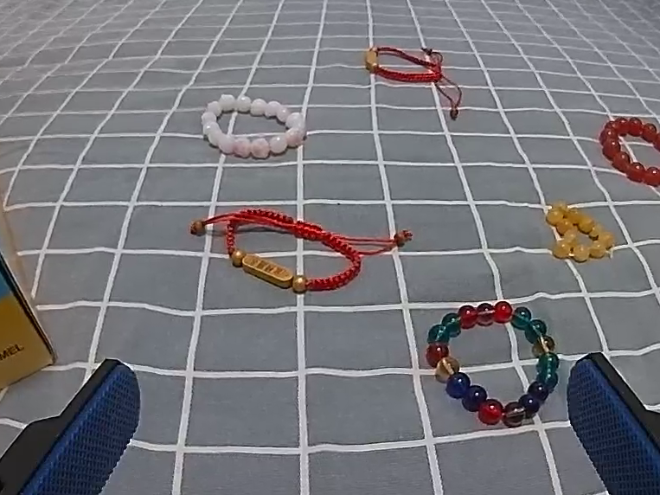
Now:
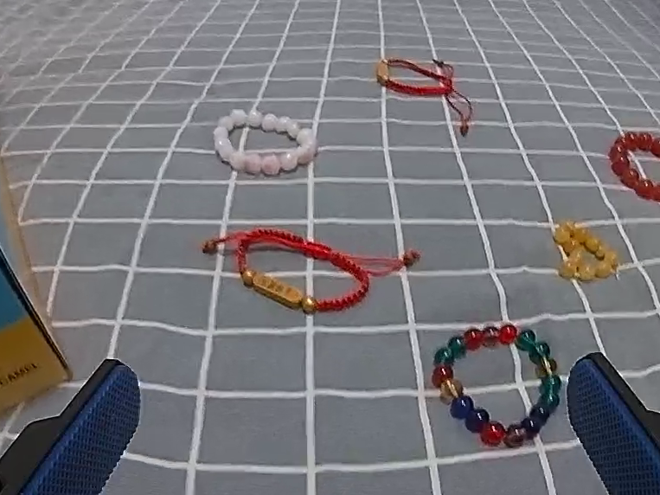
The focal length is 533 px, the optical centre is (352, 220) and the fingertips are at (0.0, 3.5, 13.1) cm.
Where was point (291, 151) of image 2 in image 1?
[281, 135]
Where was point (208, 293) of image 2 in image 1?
[196, 274]
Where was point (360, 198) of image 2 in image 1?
[350, 180]
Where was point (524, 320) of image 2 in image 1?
[519, 299]
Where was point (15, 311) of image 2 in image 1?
out of view
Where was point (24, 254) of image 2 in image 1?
[10, 239]
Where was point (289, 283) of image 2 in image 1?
[279, 263]
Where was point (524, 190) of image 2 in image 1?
[515, 173]
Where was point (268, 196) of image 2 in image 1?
[257, 179]
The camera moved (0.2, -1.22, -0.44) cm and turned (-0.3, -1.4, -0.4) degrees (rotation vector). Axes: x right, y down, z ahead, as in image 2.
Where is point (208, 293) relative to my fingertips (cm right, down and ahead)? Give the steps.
Match in image 1: (196, 274)
Lens distortion: small
Corrected for the turn = (196, 274) rotated by (0.3, 1.4, 0.4) degrees = (210, 270)
Disparity in y = 270 - 293 = -23 px
Pixels from centre = 270 - 220 = 50 px
Depth = (focal length * move down - pixels from centre * move ahead) / disparity = (533 * (-1.22) - 50 * (-0.44)) / (-23) = (-650.26 - (-22)) / (-23) = -628.26 / (-23) = 27.3 cm
Right of the camera: about -7.6 cm
Down from the camera: about 3.8 cm
From the fingertips = (right, down, depth) - fingertips = (-7.6, 3.8, 27.3) - (0.0, 3.5, 13.1) = (-7.6, 0.3, 14.2) cm
Between the fingers? no
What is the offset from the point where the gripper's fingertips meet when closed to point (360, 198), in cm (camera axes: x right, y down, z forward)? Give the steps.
Match in image 1: (350, 180)
Lens distortion: small
Corrected for the turn = (350, 180) rotated by (0.3, 1.4, 0.4) degrees = (363, 177)
Disparity in y = 177 - 198 = -21 px
Pixels from centre = 177 - 220 = -43 px
Depth = (focal length * move down - pixels from centre * move ahead) / disparity = (533 * (-1.22) - (-43) * (-0.44)) / (-21) = (-650.26 - 18.92) / (-21) = -669.18 / (-21) = 31.9 cm
Right of the camera = (x - centre x) * depth / focal length = (360 - 352) * 31.9 / 533 = 0.5 cm
Down from the camera = (y - centre y) * depth / focal length = (198 - 220) * 31.9 / 533 = -1.3 cm
From the fingertips = (right, down, depth) - fingertips = (0.5, -1.3, 31.9) - (0.0, 3.5, 13.1) = (0.5, -4.8, 18.8) cm
Between the fingers? no
